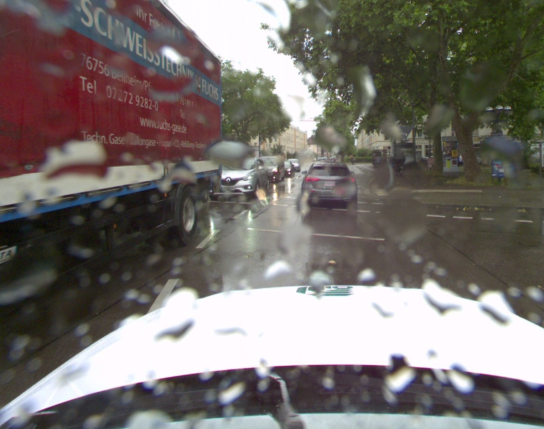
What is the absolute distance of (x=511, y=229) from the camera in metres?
6.90

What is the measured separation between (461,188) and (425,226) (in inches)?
370

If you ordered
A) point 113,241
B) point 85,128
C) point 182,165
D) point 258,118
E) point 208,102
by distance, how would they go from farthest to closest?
point 258,118
point 208,102
point 182,165
point 113,241
point 85,128

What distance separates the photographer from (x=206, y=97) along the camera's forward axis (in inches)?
274

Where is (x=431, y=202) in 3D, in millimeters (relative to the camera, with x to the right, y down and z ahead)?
(5468, -370, 11251)

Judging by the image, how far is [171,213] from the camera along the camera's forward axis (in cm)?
597

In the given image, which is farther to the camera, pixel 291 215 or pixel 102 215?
pixel 291 215

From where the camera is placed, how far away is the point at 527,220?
8.09 m

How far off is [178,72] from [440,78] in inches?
671

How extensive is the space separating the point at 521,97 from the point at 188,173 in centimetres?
2331

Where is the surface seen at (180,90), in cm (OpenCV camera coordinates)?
(-150, -204, 575)

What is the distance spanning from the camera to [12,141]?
271 cm

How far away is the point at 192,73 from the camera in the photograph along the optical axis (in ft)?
20.6

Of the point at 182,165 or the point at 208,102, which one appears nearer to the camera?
the point at 182,165

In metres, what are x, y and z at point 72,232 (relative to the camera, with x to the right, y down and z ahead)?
(-1.79, 0.13, 3.52)

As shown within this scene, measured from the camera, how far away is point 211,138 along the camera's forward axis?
7.49 metres

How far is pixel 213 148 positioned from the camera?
772 cm

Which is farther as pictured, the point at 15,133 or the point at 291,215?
the point at 291,215

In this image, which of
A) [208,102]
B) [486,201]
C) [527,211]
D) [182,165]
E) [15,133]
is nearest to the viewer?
[15,133]

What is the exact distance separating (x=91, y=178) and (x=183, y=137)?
8.17ft

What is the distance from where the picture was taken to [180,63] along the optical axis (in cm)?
565

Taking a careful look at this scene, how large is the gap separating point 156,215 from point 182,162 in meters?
0.93

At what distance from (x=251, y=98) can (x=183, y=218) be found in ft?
167
